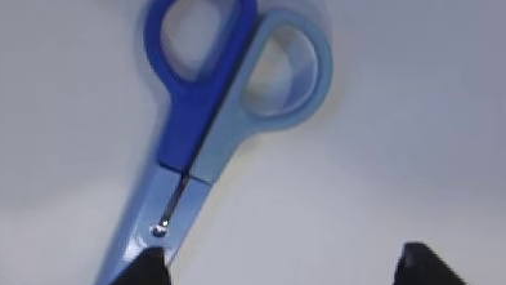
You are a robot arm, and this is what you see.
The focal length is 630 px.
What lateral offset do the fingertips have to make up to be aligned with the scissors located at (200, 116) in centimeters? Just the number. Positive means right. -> -2.1
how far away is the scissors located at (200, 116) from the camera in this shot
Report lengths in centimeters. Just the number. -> 17.7
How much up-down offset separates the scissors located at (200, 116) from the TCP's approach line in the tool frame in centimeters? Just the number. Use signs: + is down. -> -0.3
